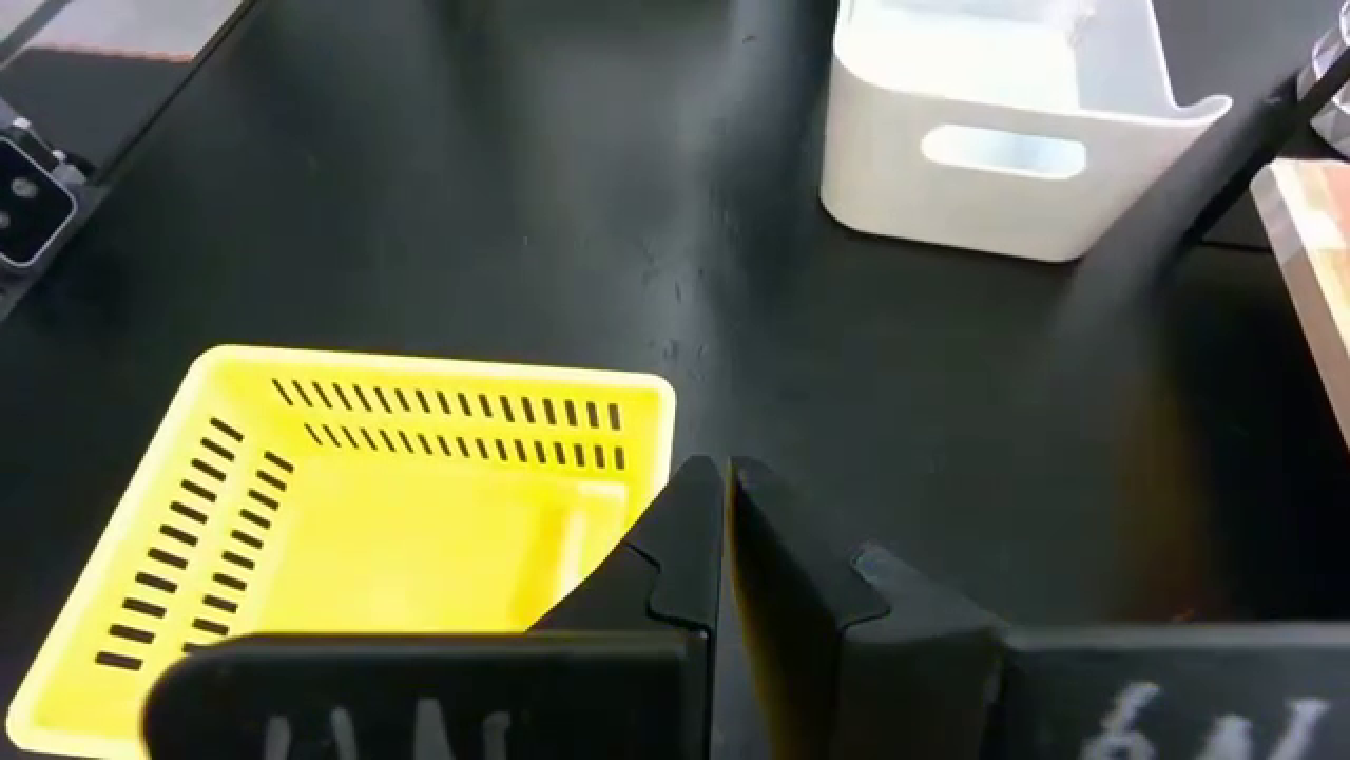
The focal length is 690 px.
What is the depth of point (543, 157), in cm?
34.0
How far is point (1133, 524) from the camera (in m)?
0.237
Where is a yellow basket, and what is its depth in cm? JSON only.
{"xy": [380, 507], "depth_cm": 24.4}
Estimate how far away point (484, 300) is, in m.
0.294
